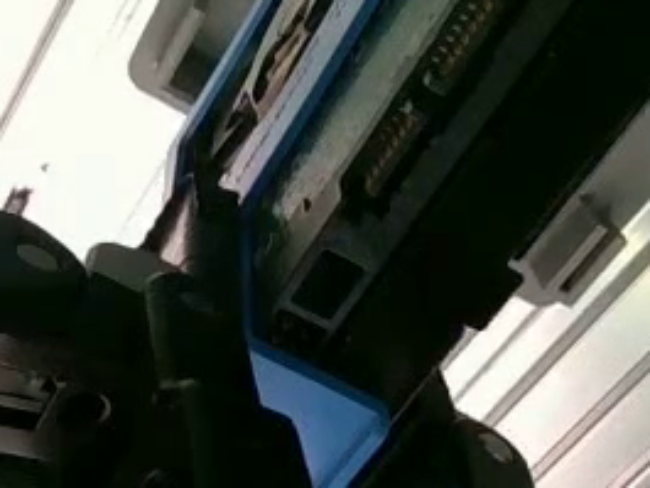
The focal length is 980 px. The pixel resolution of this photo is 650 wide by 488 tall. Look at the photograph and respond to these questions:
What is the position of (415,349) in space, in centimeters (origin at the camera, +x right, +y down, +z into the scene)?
(1.2, 1.4, 12.7)

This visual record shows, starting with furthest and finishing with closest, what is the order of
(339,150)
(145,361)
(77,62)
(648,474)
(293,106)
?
(648,474)
(77,62)
(293,106)
(339,150)
(145,361)

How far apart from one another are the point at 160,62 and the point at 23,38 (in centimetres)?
5.7

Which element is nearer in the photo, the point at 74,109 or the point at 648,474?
the point at 74,109

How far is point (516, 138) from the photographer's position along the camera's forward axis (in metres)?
0.117

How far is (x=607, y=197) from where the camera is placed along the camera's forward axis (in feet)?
1.353

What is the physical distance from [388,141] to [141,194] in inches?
11.77

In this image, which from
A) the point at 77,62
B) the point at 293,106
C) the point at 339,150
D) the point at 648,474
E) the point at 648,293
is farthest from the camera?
the point at 648,474

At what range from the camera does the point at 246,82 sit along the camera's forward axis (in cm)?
19.7

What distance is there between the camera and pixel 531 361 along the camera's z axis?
45.6 cm

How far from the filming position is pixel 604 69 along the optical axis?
0.114m

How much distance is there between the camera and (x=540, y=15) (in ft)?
0.371

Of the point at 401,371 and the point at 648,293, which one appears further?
the point at 648,293

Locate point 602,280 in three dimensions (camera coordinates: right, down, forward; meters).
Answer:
(0.120, 0.017, 0.439)

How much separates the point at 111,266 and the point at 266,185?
0.037 m

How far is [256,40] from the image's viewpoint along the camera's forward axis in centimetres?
20.8

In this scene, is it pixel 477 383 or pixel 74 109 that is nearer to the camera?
pixel 74 109

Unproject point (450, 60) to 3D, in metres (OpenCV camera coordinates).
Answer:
(0.014, -0.021, 0.117)

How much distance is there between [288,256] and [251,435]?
4.3 centimetres

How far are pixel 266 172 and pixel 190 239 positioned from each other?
0.062 ft

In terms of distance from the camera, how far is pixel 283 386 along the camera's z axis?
4.85 inches

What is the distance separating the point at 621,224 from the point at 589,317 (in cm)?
4.9

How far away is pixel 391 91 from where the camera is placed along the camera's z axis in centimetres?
12.2
